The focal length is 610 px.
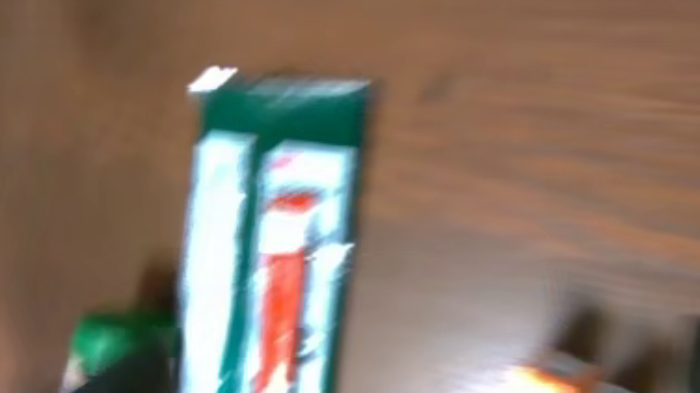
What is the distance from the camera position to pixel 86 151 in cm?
53.3

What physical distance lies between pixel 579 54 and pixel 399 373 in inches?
8.42

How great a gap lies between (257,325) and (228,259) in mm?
50

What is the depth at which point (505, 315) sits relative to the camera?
0.336m

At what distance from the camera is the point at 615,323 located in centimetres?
30.4

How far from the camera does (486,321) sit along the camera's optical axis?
34.1cm

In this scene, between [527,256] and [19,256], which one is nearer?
[527,256]

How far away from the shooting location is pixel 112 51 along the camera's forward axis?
520 millimetres

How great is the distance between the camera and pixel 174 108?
47.9 centimetres

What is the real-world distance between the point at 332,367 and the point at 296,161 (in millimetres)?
133

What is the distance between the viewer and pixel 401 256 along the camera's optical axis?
0.371 meters

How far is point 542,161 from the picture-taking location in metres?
0.325

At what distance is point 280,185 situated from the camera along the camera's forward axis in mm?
408

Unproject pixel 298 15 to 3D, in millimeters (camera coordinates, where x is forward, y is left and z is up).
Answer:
(417, 35, 125)

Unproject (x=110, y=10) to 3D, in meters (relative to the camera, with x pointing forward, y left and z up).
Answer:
(0.524, 0.201, 0.158)

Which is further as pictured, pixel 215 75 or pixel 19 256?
pixel 19 256

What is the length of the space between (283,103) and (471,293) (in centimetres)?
17.8

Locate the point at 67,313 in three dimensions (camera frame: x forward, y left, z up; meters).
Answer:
(0.538, 0.233, -0.096)

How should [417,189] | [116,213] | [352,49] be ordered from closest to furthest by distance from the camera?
[417,189]
[352,49]
[116,213]

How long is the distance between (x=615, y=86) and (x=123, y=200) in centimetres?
38.3

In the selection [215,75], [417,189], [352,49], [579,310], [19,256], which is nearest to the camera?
[579,310]

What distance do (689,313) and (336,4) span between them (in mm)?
282

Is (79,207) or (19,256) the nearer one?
(79,207)
